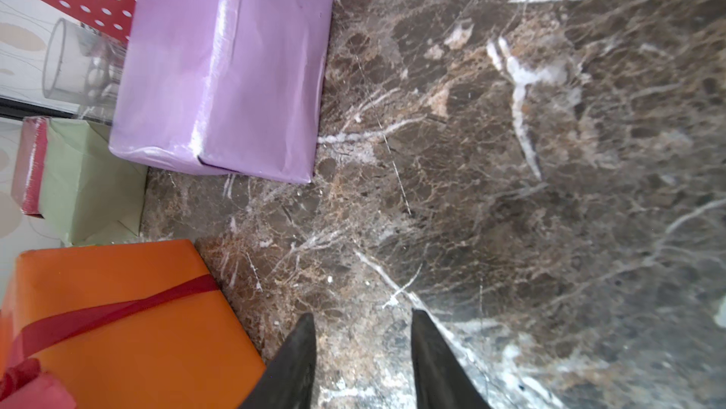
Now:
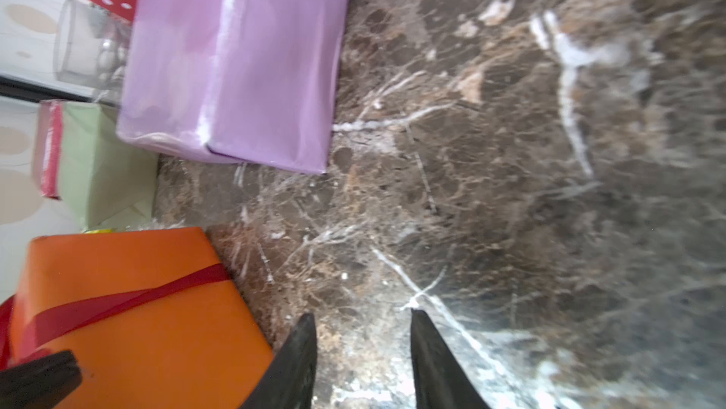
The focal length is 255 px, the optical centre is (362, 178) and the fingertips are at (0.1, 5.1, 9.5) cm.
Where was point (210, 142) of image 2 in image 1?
[202, 155]
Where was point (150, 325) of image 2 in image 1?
[140, 334]
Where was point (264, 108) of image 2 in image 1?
[252, 123]
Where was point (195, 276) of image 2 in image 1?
[184, 286]
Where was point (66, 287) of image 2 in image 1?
[56, 299]
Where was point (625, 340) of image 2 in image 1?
[573, 320]
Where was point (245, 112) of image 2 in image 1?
[236, 127]
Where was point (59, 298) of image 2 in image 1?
[48, 309]
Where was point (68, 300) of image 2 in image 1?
[57, 311]
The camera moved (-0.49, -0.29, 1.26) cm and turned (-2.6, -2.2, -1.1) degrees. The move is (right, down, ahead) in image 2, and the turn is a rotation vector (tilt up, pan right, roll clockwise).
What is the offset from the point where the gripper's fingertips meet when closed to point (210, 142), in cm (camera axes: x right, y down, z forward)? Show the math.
In image 1: (202, 155)
Lens distortion: small
Without the rotation = (202, 155) rotated by (2.6, 2.2, 1.1) degrees = (215, 141)
Disparity in x = 215 - 210 = 5 px, too small to triangulate
Estimated depth ≈ 11.5 cm
Right of the camera = (x - centre x) * depth / focal length = (210 - 362) * 11.5 / 255 = -6.9 cm
Down from the camera = (y - centre y) * depth / focal length = (142 - 178) * 11.5 / 255 = -1.6 cm
From the fingertips = (right, down, depth) - fingertips = (-6.9, -1.6, 11.5) - (0.1, 5.1, 9.5) = (-7.0, -6.7, 2.0) cm
Between the fingers? no
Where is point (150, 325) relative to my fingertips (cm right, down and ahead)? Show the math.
In image 1: (140, 334)
Lens distortion: small
Without the rotation = (140, 334) rotated by (2.6, 2.2, 1.1) degrees = (159, 310)
Disparity in y = 310 - 325 = -15 px
Pixels from centre = 310 - 178 = 132 px
Depth = (focal length * move down - pixels from centre * move ahead) / disparity = (255 * (-0.29) - 132 * 1.26) / (-15) = (-73.95 - 166.32) / (-15) = -240.27 / (-15) = 16.0 cm
Right of the camera ≈ -13.3 cm
Down from the camera ≈ 8.6 cm
From the fingertips = (right, down, depth) - fingertips = (-13.3, 8.6, 16.0) - (0.1, 5.1, 9.5) = (-13.4, 3.5, 6.5) cm
Between the fingers? no
